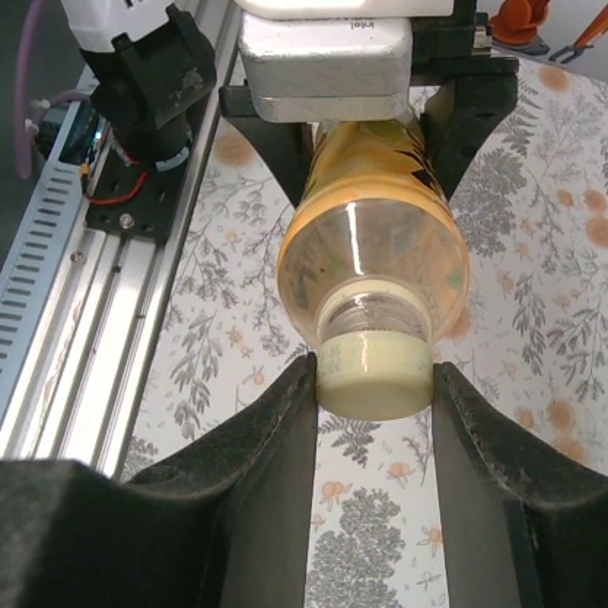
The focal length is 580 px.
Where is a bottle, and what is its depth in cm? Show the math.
Location: (372, 261)
Opposite edges: (278, 279), (467, 261)
Span in the image = sqrt((467 - 278)^2 + (279 - 261)^2) = 190 px
True span ≈ 5.8 cm
Depth = focal length * true span / span in the image = 580 * 5.8 / 190 = 17.7 cm
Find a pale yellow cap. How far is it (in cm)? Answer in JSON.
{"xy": [372, 373], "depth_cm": 13.4}
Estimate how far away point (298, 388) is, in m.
0.120
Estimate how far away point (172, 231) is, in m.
0.522
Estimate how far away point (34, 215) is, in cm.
49.5
